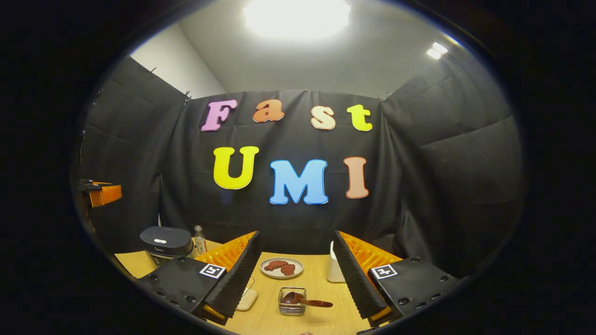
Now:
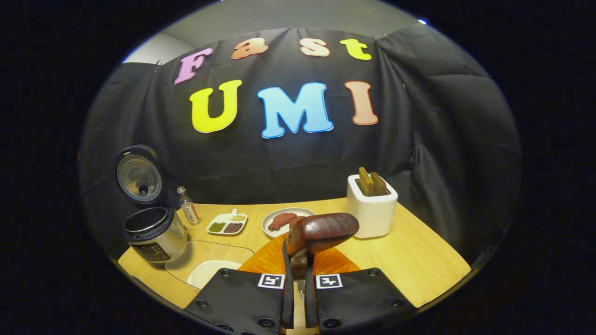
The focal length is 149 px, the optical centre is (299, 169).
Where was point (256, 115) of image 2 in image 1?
[267, 182]
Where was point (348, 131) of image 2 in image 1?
[342, 202]
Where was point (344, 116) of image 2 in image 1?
[339, 189]
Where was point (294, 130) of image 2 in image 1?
[296, 200]
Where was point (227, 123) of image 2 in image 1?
[243, 186]
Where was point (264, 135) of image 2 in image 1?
[271, 201]
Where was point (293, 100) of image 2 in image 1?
[298, 175]
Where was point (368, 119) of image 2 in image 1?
[359, 193]
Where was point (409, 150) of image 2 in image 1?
[395, 216]
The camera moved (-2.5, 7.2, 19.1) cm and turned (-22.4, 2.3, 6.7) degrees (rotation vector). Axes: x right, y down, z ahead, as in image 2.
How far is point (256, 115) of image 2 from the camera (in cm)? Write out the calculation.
Same point in image 1: (267, 182)
Lens distortion: too large to triangulate
Depth by eye ≈ 67.2 cm
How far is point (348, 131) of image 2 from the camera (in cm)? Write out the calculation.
Same point in image 1: (342, 202)
Lens distortion: too large to triangulate
Depth by eye ≈ 71.2 cm
